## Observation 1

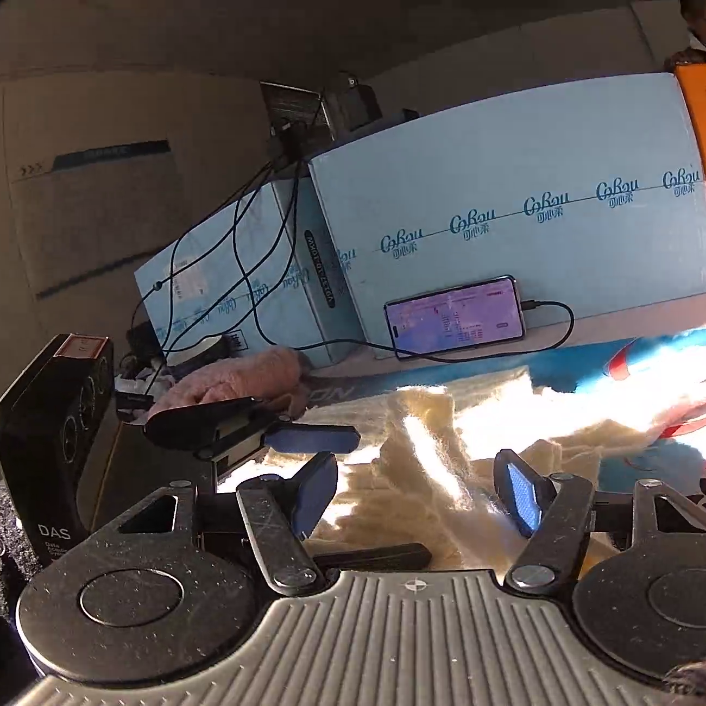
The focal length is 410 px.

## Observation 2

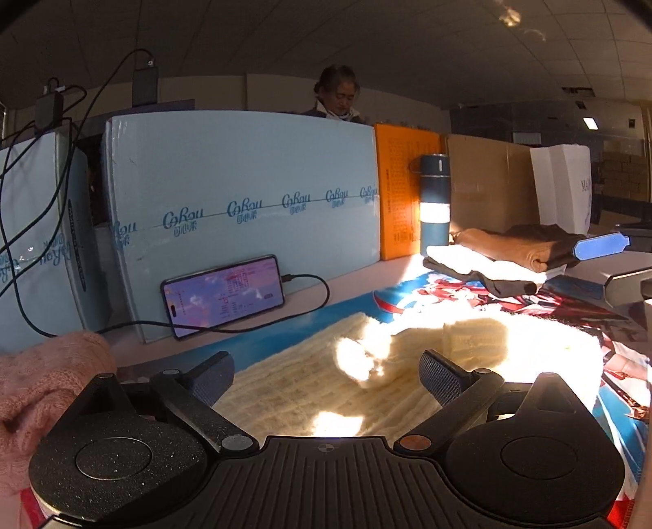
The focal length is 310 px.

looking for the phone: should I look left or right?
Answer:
Left.
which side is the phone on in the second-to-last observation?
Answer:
Right.
